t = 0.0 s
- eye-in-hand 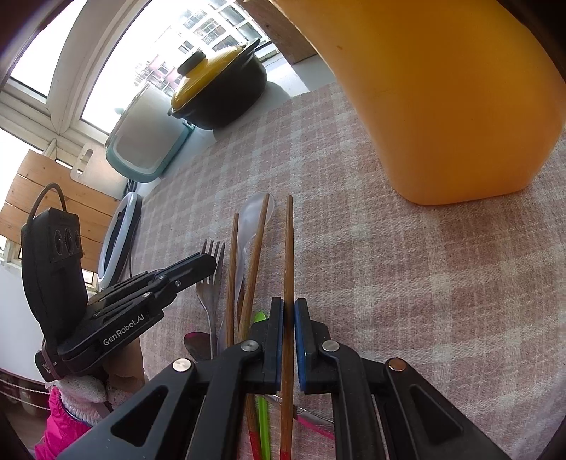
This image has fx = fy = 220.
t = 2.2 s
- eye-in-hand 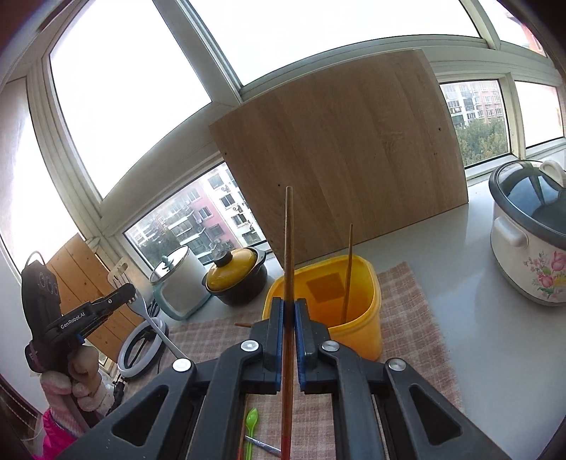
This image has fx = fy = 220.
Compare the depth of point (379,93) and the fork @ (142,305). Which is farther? Point (379,93), by depth.
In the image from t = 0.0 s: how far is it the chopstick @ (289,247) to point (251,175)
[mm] About 104 mm.
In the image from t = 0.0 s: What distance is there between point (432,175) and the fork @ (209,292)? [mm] I get 189 mm.
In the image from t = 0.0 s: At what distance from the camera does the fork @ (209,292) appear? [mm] 187 mm or so.
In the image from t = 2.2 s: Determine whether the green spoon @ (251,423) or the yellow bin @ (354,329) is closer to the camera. The yellow bin is in front.
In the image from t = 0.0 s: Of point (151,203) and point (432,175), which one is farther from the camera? Point (151,203) is further.
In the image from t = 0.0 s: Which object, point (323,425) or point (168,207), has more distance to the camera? Looks like point (168,207).
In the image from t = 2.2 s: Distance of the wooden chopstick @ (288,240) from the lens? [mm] I'd estimate 150 mm.
